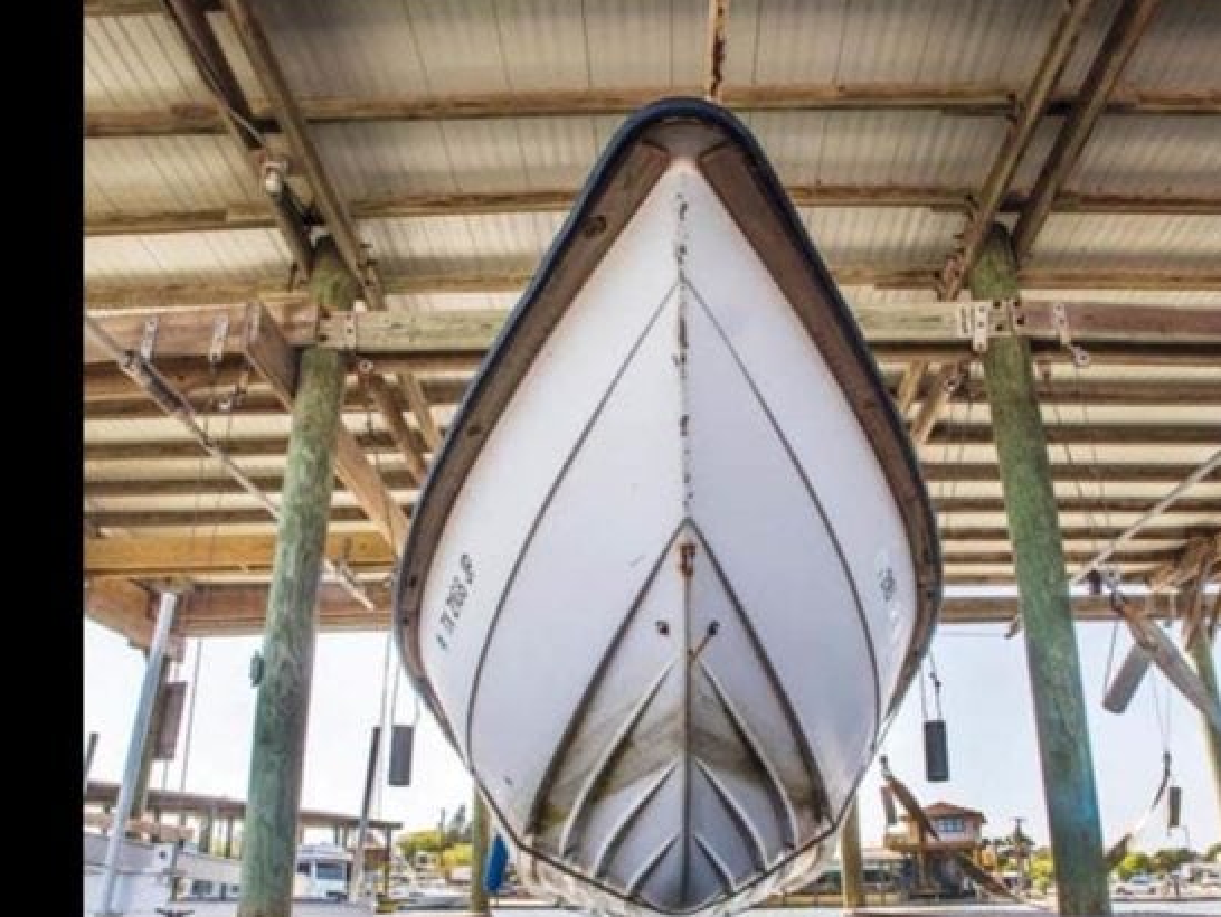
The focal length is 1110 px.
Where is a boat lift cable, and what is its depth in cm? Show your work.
Location: (200, 432)
Edges: (88, 318), (372, 609)
Apparent size = sqrt((372 - 88)^2 + (609 - 318)^2) = 407 px
Actual size: about 166.0 cm
Depth = focal length * actual size / apparent size = 1110 * 166.0 / 407 = 452.7 cm
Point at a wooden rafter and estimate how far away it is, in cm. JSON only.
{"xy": [633, 101], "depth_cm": 463.8}
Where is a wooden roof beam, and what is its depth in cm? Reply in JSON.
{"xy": [868, 318], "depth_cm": 484.0}
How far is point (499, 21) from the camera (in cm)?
433.9
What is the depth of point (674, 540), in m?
3.05
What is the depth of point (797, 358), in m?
3.08
